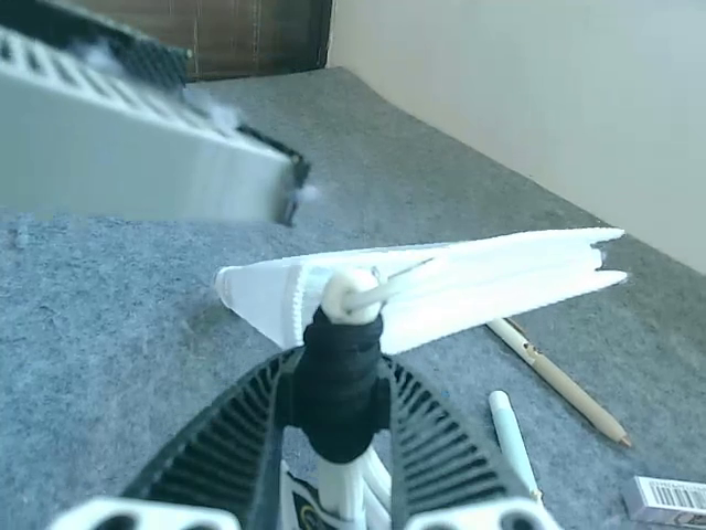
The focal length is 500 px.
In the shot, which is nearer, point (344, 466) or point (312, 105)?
point (344, 466)

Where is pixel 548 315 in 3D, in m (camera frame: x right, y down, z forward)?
(0.131, 0.036, 0.356)

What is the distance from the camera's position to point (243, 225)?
0.392 metres

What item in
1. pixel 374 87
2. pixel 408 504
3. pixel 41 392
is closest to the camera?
pixel 408 504

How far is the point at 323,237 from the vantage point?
396 mm

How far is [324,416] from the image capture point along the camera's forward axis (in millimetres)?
108

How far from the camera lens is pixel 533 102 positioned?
0.508m

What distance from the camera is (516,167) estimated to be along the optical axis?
0.543 metres

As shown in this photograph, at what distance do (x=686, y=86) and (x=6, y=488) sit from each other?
1.684 feet

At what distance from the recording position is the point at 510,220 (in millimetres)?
456

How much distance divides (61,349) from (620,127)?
0.465 metres

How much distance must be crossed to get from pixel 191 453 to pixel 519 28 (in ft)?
1.723

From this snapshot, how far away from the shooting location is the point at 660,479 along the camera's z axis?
9.57 inches

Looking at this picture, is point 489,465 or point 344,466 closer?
point 489,465

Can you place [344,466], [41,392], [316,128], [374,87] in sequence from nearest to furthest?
[344,466]
[41,392]
[316,128]
[374,87]

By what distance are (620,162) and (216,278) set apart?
37.0 cm

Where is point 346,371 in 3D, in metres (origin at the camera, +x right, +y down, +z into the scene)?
(-0.004, 0.023, 0.107)

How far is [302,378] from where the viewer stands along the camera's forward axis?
111mm

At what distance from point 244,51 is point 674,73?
1.793 feet

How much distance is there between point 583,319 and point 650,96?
0.692ft

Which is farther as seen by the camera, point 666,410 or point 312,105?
point 312,105

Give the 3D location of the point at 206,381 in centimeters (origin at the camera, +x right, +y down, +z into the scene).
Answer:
(-8.7, 6.3, 27.2)

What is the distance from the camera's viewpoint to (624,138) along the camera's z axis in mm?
448
